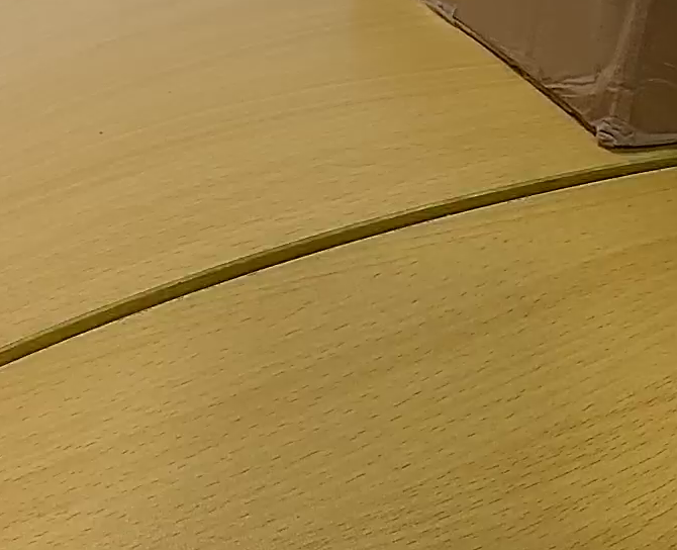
Operator: Give a pixel on a yellow wood-grain tabletop, and its distance along the optical axis in cm.
Robot: (x=324, y=330), 17 centimetres
Operator: What's the z-distance of pixel (x=567, y=405) from the camera, in cm? Round it.
Robot: 14 centimetres
Operator: Seen from the camera, which is farther off, pixel (x=417, y=14) or pixel (x=388, y=210)?
Robot: pixel (x=417, y=14)
Operator: Do you have the shallow brown cardboard box in sight? (yes/no)
Robot: yes
